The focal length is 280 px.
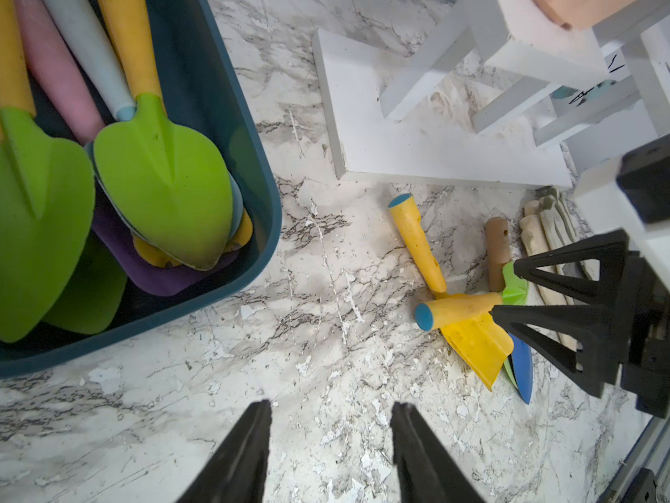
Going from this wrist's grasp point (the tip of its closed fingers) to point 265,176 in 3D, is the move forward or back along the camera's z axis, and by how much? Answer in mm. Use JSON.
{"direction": "forward", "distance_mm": 75}

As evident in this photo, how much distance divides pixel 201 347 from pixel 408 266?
0.674 feet

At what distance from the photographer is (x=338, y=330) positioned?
24.2 cm

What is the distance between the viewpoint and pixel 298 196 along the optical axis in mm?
254

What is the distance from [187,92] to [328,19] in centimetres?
20.2

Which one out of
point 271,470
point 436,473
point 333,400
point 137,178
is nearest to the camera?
point 436,473

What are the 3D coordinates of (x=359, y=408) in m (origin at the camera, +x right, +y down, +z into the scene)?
(0.020, 0.123, 0.234)

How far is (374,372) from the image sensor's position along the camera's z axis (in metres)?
0.249

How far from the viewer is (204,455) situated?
6.94 inches

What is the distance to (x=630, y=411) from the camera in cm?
45.1

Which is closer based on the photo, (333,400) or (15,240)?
(15,240)

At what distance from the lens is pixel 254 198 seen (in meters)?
0.186

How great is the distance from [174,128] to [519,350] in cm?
40.6

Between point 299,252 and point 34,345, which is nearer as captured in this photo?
point 34,345

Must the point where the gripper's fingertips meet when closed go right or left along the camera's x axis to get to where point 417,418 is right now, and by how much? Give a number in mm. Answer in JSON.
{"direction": "right", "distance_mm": 26}

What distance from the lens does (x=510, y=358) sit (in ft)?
1.080

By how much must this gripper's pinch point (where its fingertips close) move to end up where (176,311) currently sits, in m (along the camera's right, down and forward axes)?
(-0.075, -0.025, 0.039)

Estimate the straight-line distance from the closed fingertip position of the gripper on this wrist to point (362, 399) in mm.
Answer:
159

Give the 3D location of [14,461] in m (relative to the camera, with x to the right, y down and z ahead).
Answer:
(-0.163, 0.100, 0.138)

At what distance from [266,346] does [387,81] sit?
297mm

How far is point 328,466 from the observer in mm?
211

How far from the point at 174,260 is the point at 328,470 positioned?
180mm

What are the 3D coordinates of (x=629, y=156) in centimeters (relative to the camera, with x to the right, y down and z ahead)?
(13.7, -4.1, 13.4)

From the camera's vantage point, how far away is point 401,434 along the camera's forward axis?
0.080 m

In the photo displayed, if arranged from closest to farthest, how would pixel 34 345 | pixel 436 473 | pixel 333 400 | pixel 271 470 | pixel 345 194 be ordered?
1. pixel 436 473
2. pixel 34 345
3. pixel 271 470
4. pixel 333 400
5. pixel 345 194

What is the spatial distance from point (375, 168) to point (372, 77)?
10.7 cm

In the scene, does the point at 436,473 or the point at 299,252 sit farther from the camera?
the point at 299,252
